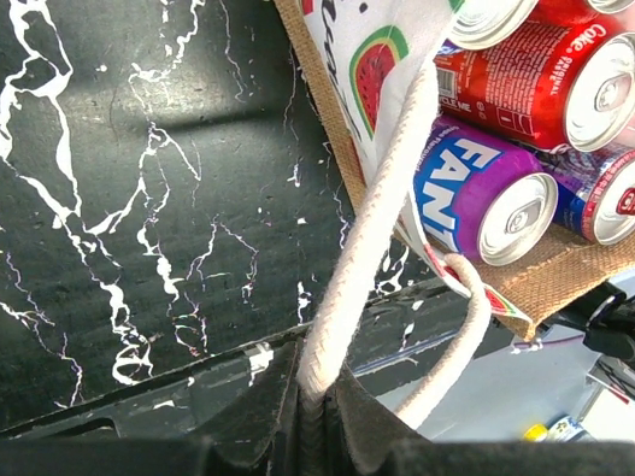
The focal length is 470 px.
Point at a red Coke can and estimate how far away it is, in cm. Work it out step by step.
Position in the image: (556, 87)
Edges: (540, 23), (548, 150)
Size in pixels = √((548 − 540)² + (150 − 23)²) = 127 px
True size ≈ 5.8 cm
Distance = focal length × true size / size in pixels = 470 × 5.8 / 127 = 21.5 cm
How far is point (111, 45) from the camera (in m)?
0.215
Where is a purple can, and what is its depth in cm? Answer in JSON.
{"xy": [486, 195], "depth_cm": 23.2}
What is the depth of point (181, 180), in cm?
26.8
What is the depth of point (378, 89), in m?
0.150
